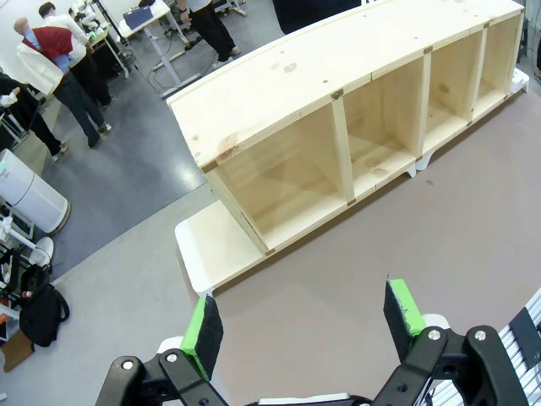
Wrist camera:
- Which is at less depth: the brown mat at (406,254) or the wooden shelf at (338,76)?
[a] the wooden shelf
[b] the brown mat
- [a] the wooden shelf
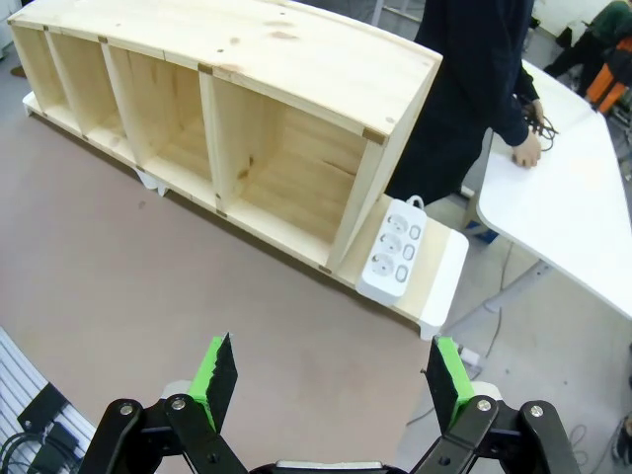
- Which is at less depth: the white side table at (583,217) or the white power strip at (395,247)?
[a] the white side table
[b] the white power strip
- [b] the white power strip
